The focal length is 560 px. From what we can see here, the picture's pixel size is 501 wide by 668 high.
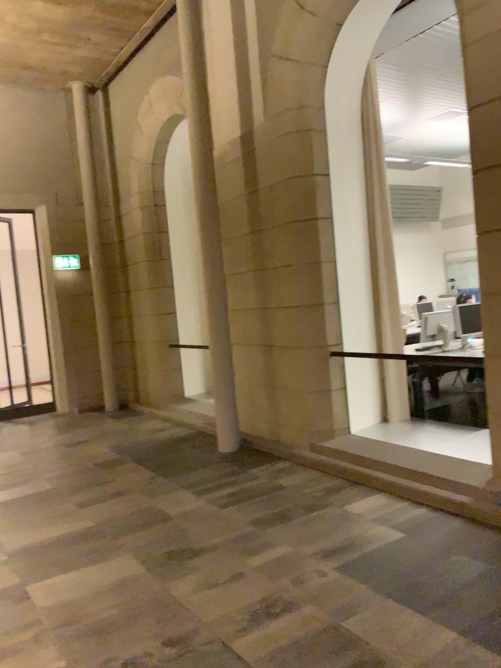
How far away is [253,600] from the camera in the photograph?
2689mm

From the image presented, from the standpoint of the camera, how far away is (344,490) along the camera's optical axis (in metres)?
4.11

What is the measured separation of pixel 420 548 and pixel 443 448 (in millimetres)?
1419

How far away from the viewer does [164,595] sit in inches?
111

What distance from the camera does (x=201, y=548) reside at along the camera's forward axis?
3.31 m

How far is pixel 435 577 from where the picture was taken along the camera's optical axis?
2.76 metres

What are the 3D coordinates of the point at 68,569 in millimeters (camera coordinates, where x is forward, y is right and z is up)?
(3189, -1041, -1388)

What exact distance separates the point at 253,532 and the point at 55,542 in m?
1.28

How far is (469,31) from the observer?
11.2 ft

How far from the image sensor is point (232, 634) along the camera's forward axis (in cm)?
243

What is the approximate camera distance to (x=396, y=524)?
3.42 m

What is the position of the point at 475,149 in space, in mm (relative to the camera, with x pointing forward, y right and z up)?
(3498, 1418, 1119)

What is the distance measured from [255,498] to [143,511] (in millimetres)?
812

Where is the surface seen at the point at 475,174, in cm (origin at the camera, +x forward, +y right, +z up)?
(351, 142, 96)

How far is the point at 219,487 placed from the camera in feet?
14.3
